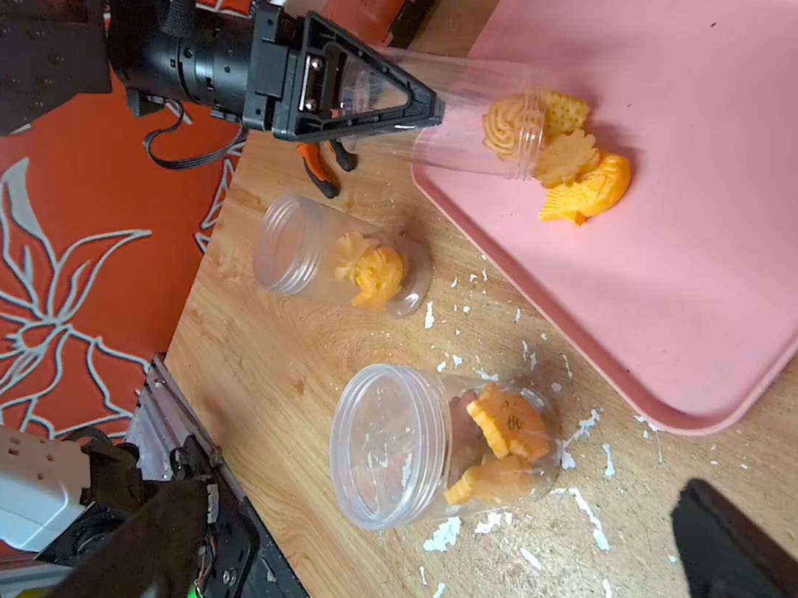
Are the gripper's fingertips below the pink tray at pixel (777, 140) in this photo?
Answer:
yes
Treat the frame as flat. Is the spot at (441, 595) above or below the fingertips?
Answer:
below
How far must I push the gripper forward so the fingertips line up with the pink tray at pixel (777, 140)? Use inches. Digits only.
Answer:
7.3
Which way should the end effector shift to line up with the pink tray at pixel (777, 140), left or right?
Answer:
right
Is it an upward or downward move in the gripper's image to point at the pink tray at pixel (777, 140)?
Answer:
up
